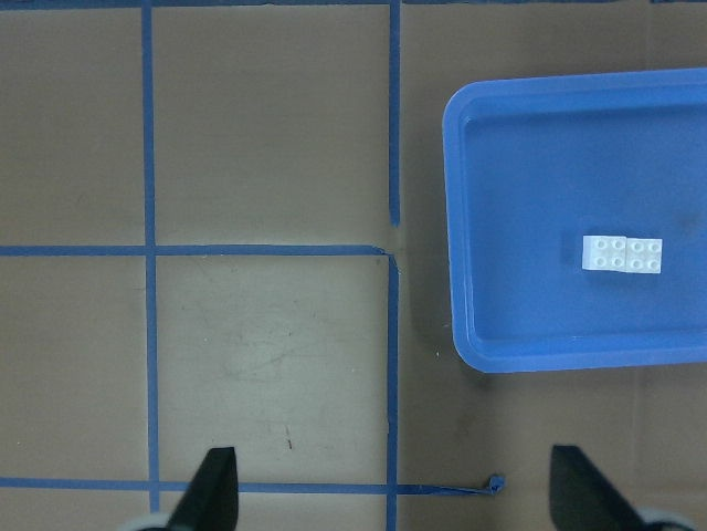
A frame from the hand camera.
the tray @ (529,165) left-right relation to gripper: right
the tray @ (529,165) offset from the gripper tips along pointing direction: 348 mm
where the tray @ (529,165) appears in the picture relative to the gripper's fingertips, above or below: above
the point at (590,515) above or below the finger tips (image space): below
